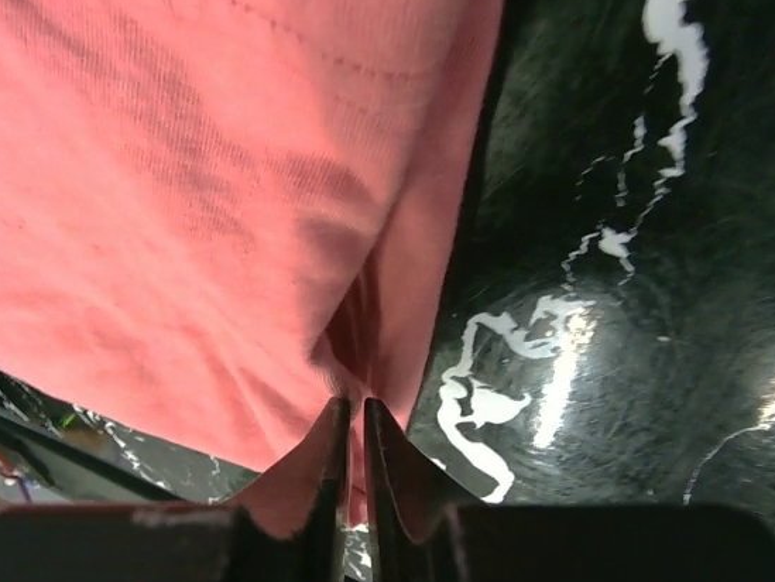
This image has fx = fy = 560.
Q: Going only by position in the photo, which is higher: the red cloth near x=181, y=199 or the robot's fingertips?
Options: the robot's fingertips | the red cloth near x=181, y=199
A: the red cloth near x=181, y=199
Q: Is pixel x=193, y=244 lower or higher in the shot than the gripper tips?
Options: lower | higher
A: higher
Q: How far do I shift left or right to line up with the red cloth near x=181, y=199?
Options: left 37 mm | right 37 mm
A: left 37 mm
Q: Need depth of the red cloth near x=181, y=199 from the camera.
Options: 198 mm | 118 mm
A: 118 mm
